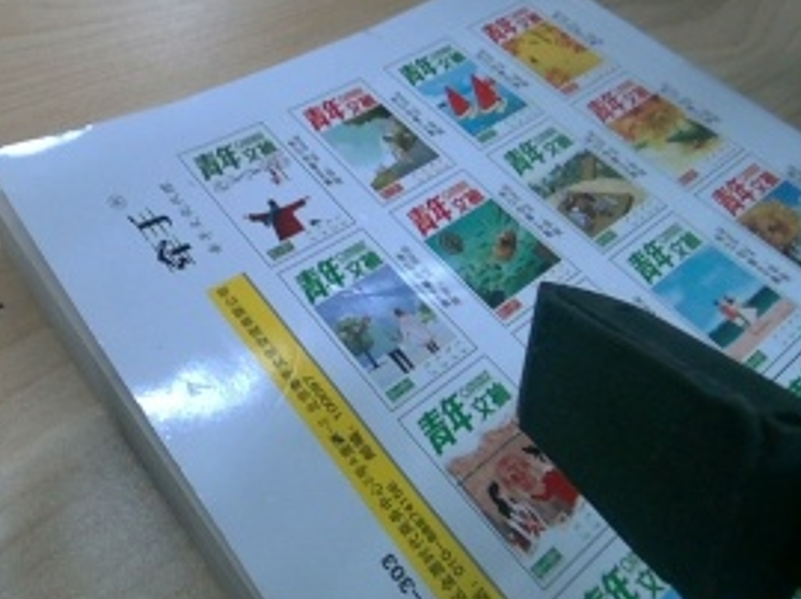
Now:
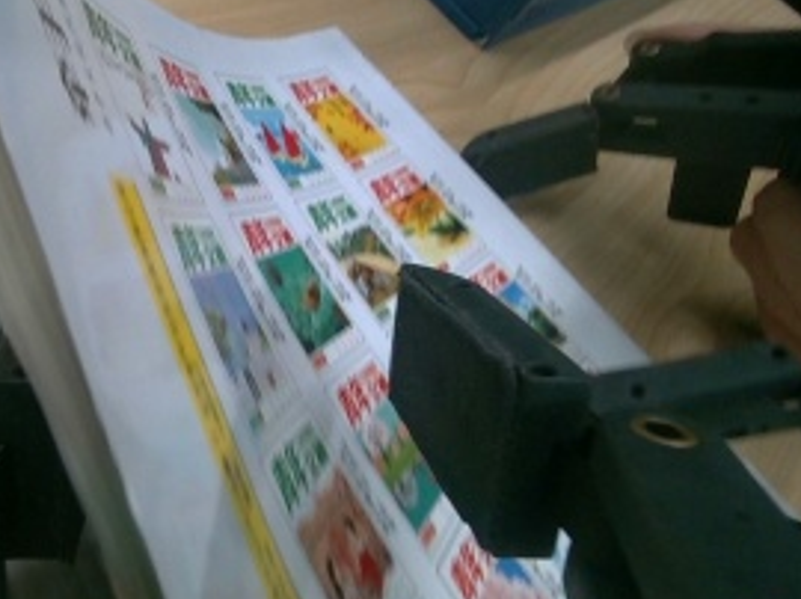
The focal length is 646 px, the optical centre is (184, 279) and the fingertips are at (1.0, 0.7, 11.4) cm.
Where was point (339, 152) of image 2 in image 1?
[547, 81]
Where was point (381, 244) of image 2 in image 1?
[604, 166]
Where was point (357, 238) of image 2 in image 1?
[571, 167]
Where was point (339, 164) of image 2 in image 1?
[547, 93]
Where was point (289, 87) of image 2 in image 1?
[482, 31]
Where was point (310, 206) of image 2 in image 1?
[507, 152]
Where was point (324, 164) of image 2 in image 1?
[528, 100]
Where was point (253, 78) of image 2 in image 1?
[435, 43]
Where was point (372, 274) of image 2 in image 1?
[592, 200]
